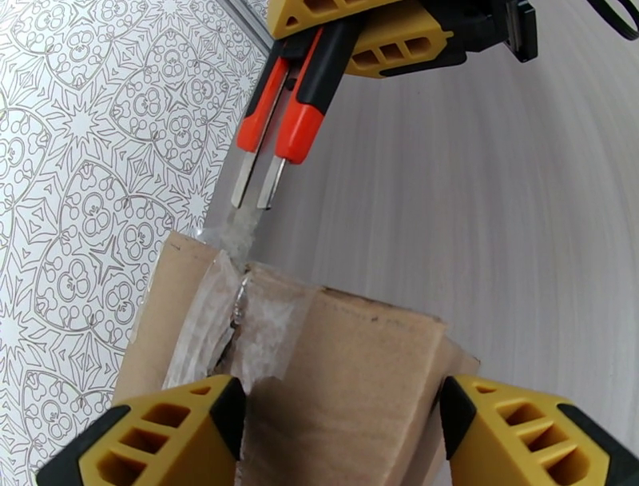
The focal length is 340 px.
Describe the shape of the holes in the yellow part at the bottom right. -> They are roughly four-sided, with slanted edges.
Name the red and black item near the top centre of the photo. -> A cutting tool with metal blades
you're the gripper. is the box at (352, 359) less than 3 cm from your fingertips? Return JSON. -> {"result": true}
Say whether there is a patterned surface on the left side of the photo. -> Yes, there is.
